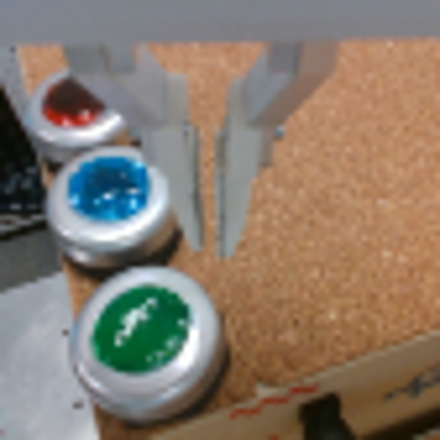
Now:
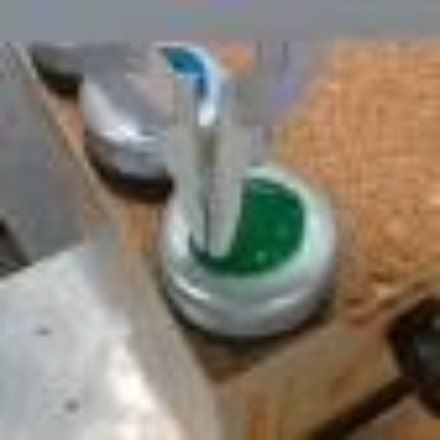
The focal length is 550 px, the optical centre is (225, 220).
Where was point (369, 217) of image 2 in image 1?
[269, 323]
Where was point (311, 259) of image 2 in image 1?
[184, 366]
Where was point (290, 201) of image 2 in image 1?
[179, 314]
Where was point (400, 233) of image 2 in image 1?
[293, 340]
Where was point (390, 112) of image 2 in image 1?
[318, 225]
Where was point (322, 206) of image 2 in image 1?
[208, 320]
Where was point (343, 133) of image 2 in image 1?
[273, 240]
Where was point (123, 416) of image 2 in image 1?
hidden
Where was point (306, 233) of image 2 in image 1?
[186, 343]
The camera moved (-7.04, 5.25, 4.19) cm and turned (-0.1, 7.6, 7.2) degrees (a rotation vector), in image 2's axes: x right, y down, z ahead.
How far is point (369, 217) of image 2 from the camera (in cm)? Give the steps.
Match in image 1: (269, 323)
Lens distortion: small
With the camera's turn undone = (269, 323) rotated by (0.1, -7.6, -7.2) degrees = (209, 320)
Parallax in x = 209 − 369 = -160 px
Pixels from centre = 209 − 225 = -16 px
Depth = (focal length × move right − pixels from centre × move ahead) / parallax = (550 × (-7.04) − (-16) × 4.19) / (-160) = (-3872 − (-67.04)) / (-160) = -3804.96 / (-160) = 23.8 cm
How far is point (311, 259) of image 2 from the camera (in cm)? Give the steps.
Match in image 1: (184, 366)
Lens distortion: small
With the camera's turn undone = (184, 366) rotated by (0.1, -7.6, -7.2) degrees = (129, 376)
Parallax in x = 129 − 311 = -182 px
Pixels from centre = 129 − 225 = -96 px
Depth = (focal length × move right − pixels from centre × move ahead) / parallax = (550 × (-7.04) − (-96) × 4.19) / (-182) = (-3872 − (-402.24)) / (-182) = -3469.76 / (-182) = 19.1 cm
